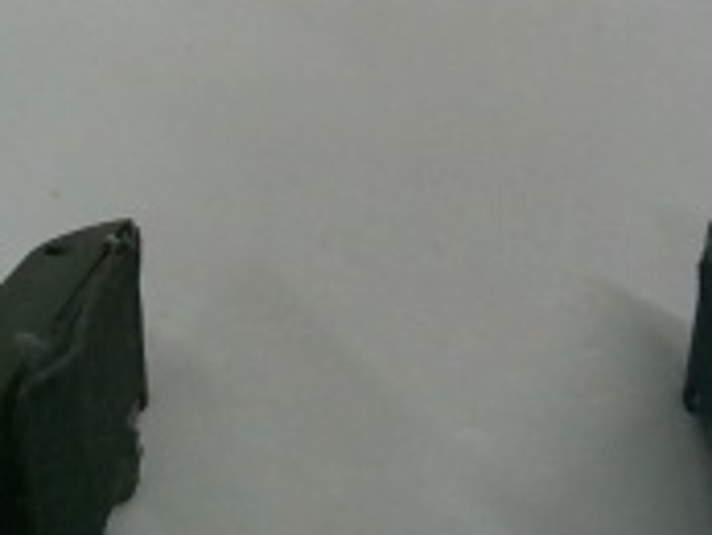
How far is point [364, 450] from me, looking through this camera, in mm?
109 millimetres or so.
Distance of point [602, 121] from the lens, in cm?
Roughly 13 centimetres from the viewpoint.
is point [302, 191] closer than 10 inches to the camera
Yes
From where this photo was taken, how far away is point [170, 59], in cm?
Depth: 13 centimetres.
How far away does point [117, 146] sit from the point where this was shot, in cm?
About 13 centimetres.
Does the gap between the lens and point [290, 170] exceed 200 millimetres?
No
